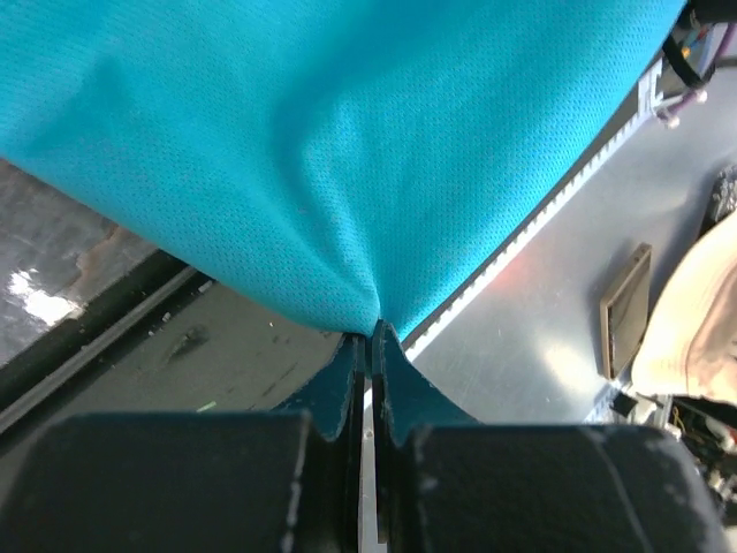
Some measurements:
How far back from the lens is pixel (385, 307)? 5.6 in
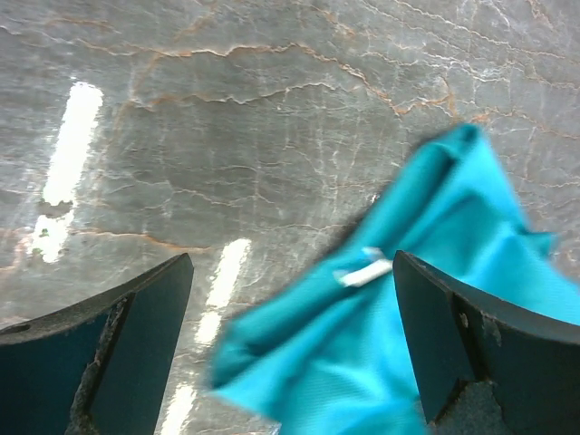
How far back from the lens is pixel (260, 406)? 8.3 in
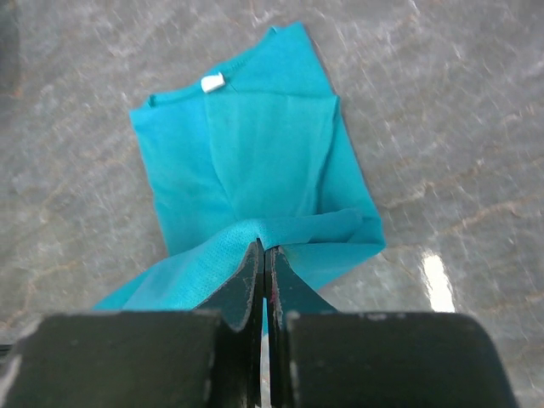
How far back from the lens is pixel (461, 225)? 10.7 in
